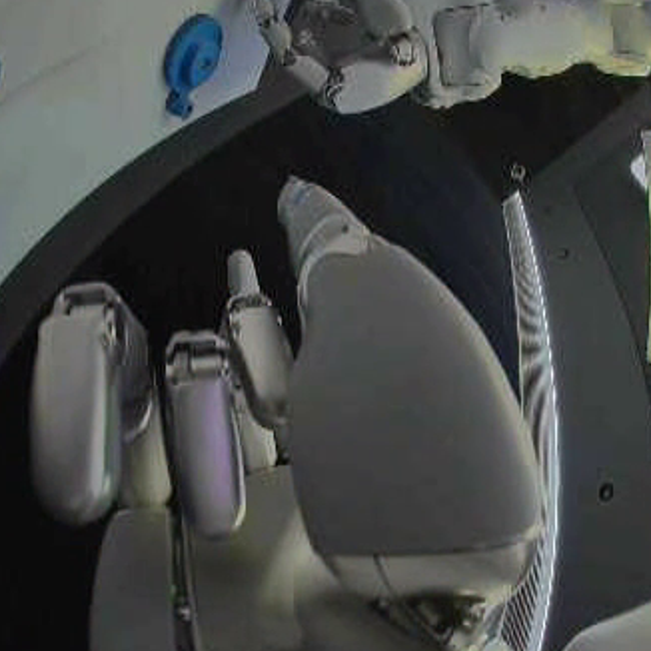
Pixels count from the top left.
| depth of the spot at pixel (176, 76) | 162 millimeters |
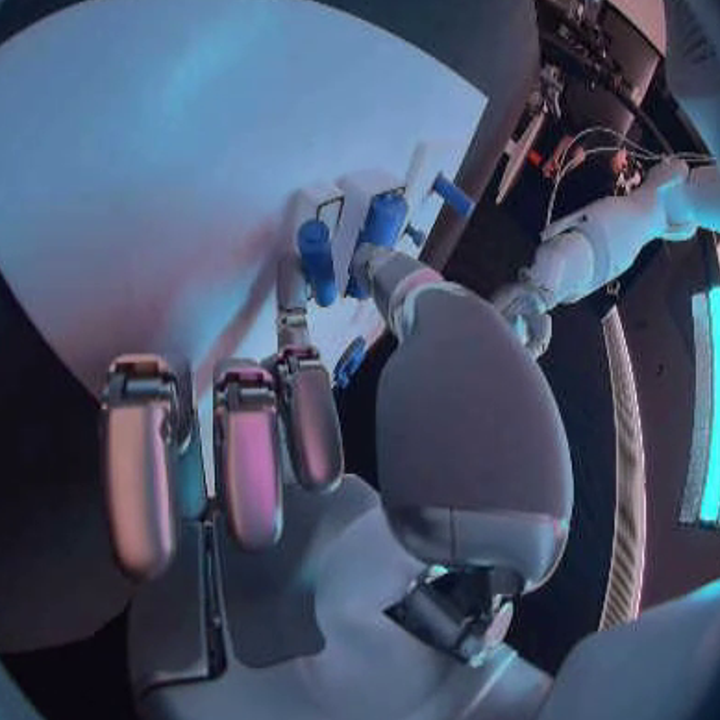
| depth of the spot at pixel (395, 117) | 120 millimeters |
